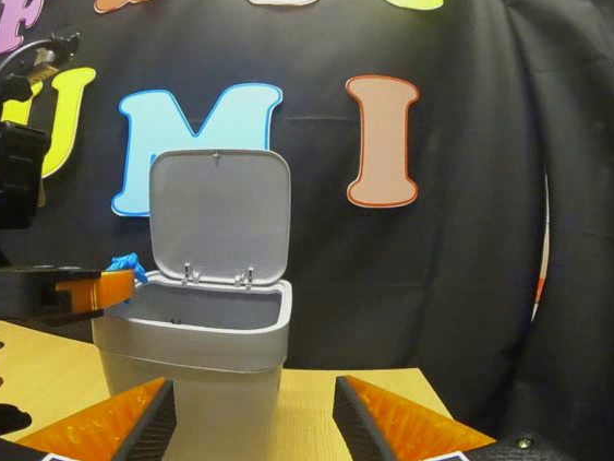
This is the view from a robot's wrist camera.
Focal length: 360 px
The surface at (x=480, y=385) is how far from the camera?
714 millimeters
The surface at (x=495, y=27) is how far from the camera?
629 millimeters
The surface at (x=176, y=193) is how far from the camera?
445 millimeters
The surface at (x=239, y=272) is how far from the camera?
480 millimeters
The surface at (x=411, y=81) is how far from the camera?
663 millimeters
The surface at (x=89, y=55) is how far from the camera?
600 millimeters
